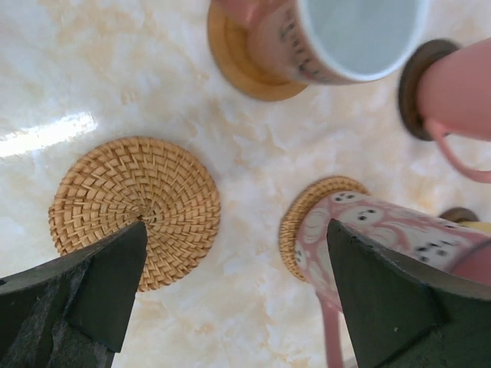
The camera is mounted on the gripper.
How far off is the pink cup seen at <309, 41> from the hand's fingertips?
The Euclidean distance from the gripper fingertips to the pink cup seen at <309, 41> is 8.9 cm.
